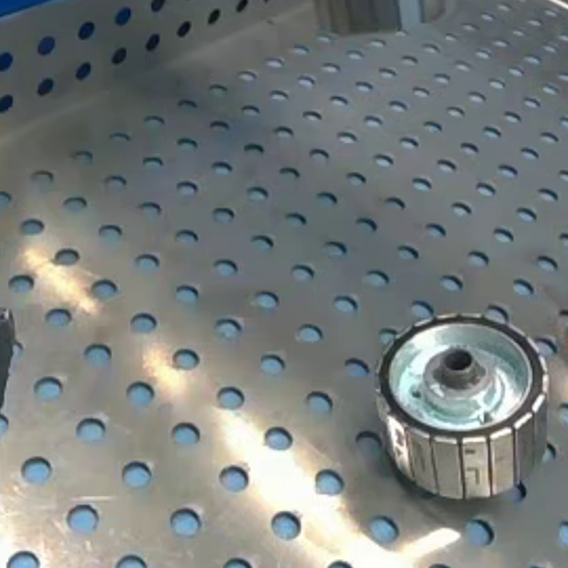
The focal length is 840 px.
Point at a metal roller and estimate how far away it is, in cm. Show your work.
Pixel: (459, 377)
Opposite edges: (461, 314), (461, 497)
Size in pixels = 497 - 314 = 183 px
Real size: about 4.3 cm
Depth = focal length * real size / size in pixels = 840 * 4.3 / 183 = 19.7 cm
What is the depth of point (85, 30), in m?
0.28
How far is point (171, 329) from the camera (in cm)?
22.7
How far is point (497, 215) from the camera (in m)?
0.28
